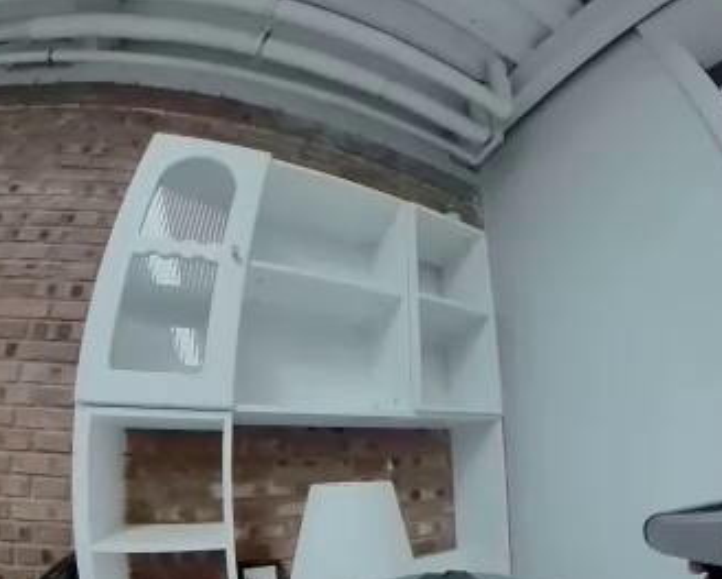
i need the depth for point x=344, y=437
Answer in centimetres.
The camera is 94.0 cm from point x=344, y=437.

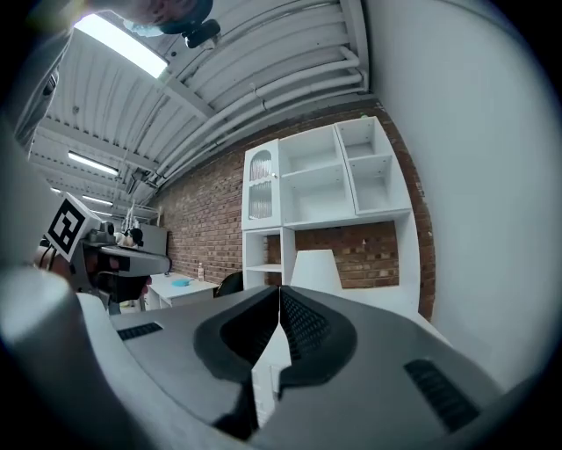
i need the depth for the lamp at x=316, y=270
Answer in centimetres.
The camera is 47.4 cm from the lamp at x=316, y=270.

